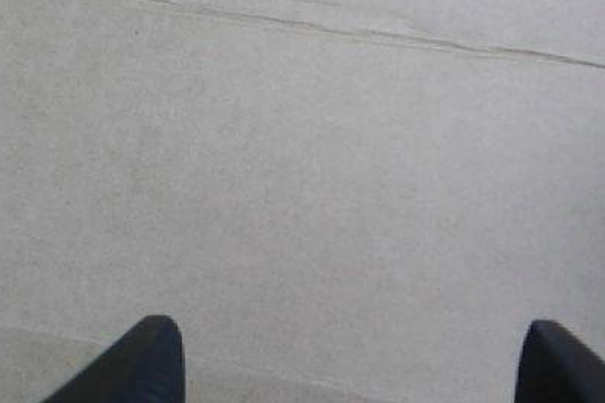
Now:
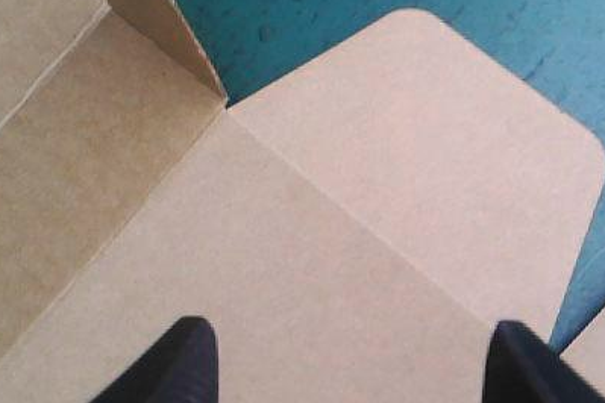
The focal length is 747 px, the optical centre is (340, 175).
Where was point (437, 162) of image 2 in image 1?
[436, 71]
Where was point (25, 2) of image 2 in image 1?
out of view
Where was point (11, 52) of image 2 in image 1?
out of view
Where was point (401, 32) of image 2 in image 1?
out of view
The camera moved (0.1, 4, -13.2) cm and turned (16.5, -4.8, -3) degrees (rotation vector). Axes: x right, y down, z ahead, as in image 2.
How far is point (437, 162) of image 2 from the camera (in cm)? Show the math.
In image 1: (436, 71)
Lens distortion: small
With the camera's turn undone = (436, 71) rotated by (-16.5, 4.8, 3) degrees = (501, 295)
Disparity in y = 295 − 162 = 133 px
Pixels from centre = 295 − 175 = 120 px
Depth = (focal length × move down − pixels from centre × move ahead) / disparity = (747 × 4 − 120 × (-13.2)) / 133 = (2988 − (-1584)) / 133 = 4572 / 133 = 34.4 cm
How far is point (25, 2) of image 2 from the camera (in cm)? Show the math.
In image 1: out of view, so can't triangulate
Estimated depth ≈ 39.7 cm
